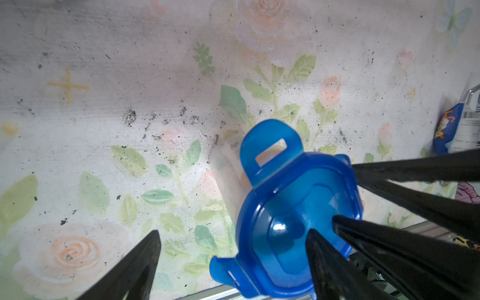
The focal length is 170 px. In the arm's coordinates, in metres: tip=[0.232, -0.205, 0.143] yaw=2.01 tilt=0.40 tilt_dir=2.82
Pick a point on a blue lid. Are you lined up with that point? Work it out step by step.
Blue lid: pixel (304, 185)
Spot straight below the gripper: (233, 237)
Gap right in the image ~ 0.044 m
Gap up in the image ~ 0.025 m
Image right, in the arm's axes = (cos(yaw), sin(yaw)) = (cos(2.01), sin(2.01)) = (-0.425, 0.905)
Image up, in the arm's axes = (-sin(yaw), cos(yaw)) = (-0.905, -0.425)
Move = gap right * image right + gap up * image up = 0.044 * (-0.425, 0.905) + 0.025 * (-0.905, -0.425) = (-0.041, 0.029) m
Target = tip + move = (0.232, -0.205) + (-0.041, 0.029) = (0.191, -0.176) m
Length of the move = sqrt((-0.041)**2 + 0.029**2) = 0.050 m
Lined up (within 0.02 m)? 0.050 >= 0.02, so no
